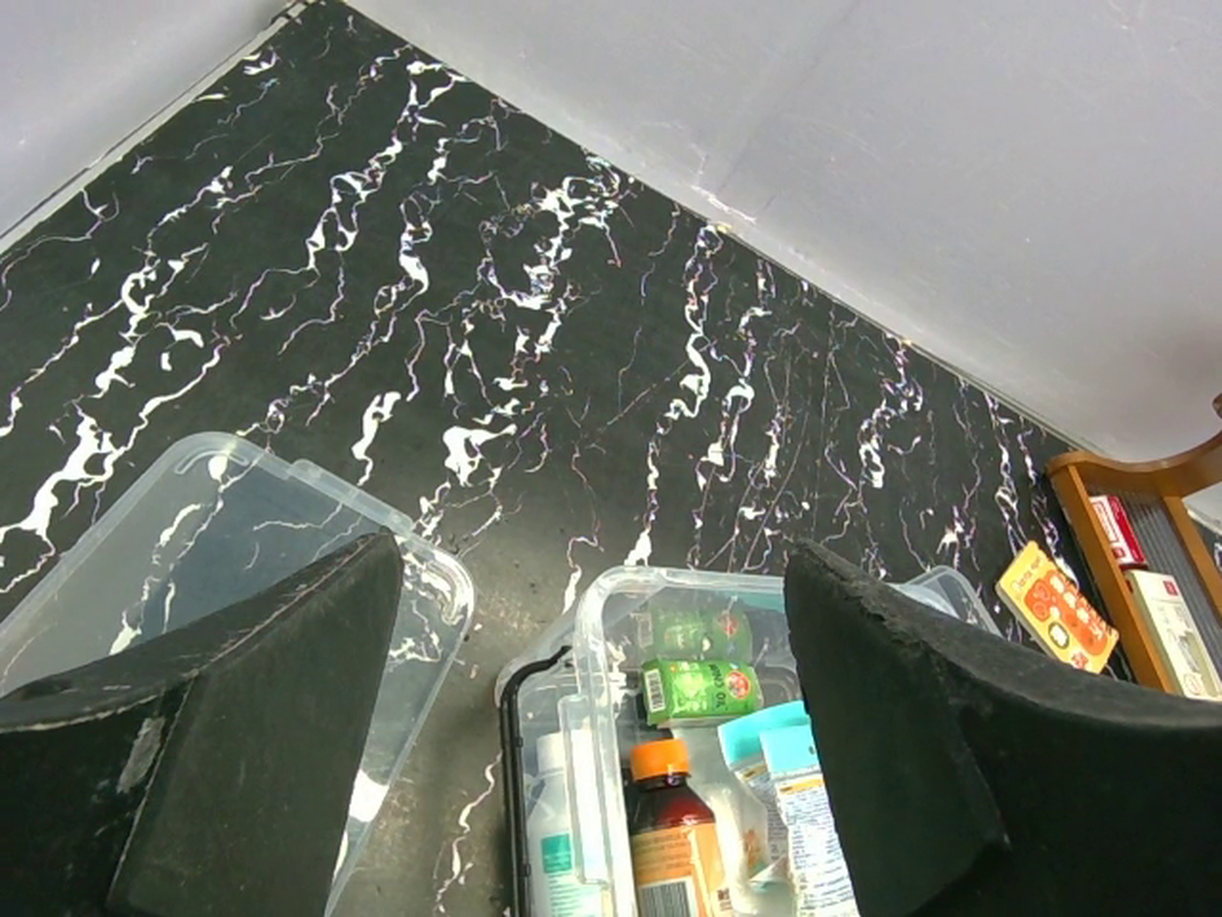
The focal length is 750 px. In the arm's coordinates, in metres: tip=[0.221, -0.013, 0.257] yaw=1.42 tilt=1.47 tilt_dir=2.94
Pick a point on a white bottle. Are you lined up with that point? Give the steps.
White bottle: pixel (558, 879)
Spot straight below the gripper: (354, 777)
Offset right in the picture ≈ 0.085 m
Offset up in the picture ≈ -0.040 m
Picture right, in the arm's axes = (cos(yaw), sin(yaw)) = (cos(1.42), sin(1.42)) = (0.150, 0.989)
Picture up, in the arm's axes = (-sin(yaw), cos(yaw)) = (-0.989, 0.150)
Move = offset right · picture right + offset up · picture up = 0.085 · (0.150, 0.989) + (-0.040) · (-0.989, 0.150) = (0.052, 0.078) m
New position = tip + move = (0.221, -0.013) + (0.052, 0.078) = (0.273, 0.065) m
Distance to move = √(0.052² + 0.078²) = 0.094 m
Lined up (within 0.02 m)? 0.094 ≥ 0.02, so no
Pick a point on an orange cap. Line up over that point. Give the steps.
Orange cap: pixel (655, 759)
Spot straight below the gripper: (354, 777)
Offset right in the picture ≈ 0.137 m
Offset up in the picture ≈ 0.016 m
Picture right, in the arm's axes = (cos(yaw), sin(yaw)) = (cos(1.42), sin(1.42)) = (0.150, 0.989)
Picture up, in the arm's axes = (-sin(yaw), cos(yaw)) = (-0.989, 0.150)
Move = offset right · picture right + offset up · picture up = 0.137 · (0.150, 0.989) + 0.016 · (-0.989, 0.150) = (0.005, 0.138) m
New position = tip + move = (0.221, -0.013) + (0.005, 0.138) = (0.226, 0.125) m
Distance to move = √(0.005² + 0.138²) = 0.138 m
Lined up before the move (within 0.02 m)? 0.138 ≥ 0.02, so no
